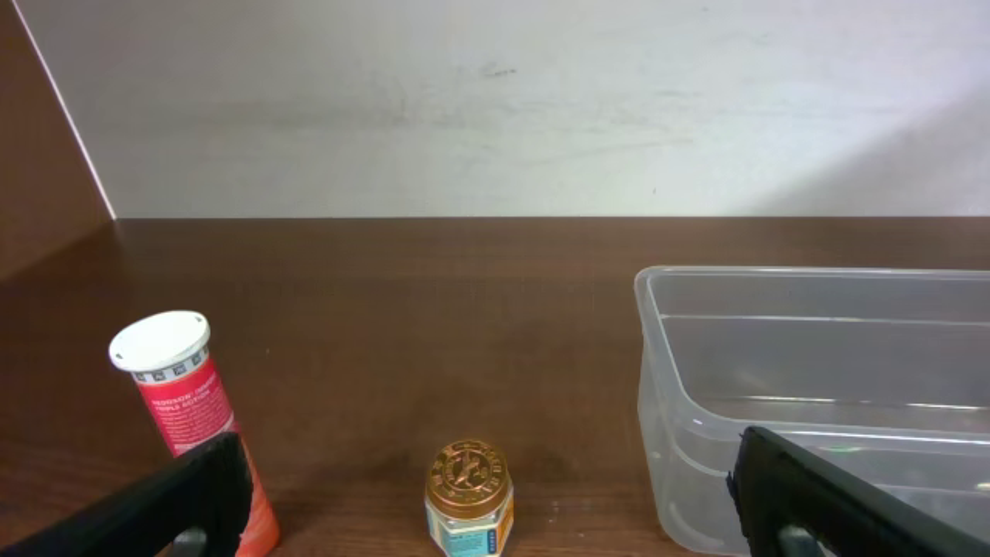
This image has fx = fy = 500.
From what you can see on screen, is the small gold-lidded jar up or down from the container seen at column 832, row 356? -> Down
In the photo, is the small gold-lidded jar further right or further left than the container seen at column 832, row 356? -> Left
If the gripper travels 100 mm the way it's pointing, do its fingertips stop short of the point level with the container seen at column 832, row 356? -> Yes
